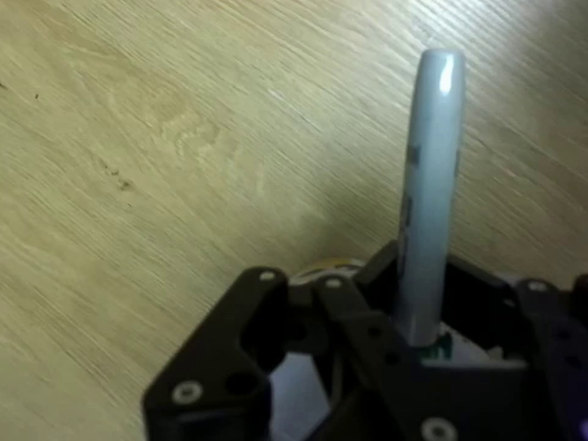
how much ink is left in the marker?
Can't tell the ink level from a photo of the outside.
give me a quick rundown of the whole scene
A black gripper with visible screws comes in from the bottom of the view, with a grey marker standing up among its fingers. Behind the fingers is a mostly hidden pale object with a curved rim. The background is a light wood-grain surface with a few dark specks.
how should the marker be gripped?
Gently, around the barrel.
How far away from the viewer does the marker located at [433, 160] sit?
12.6 centimeters
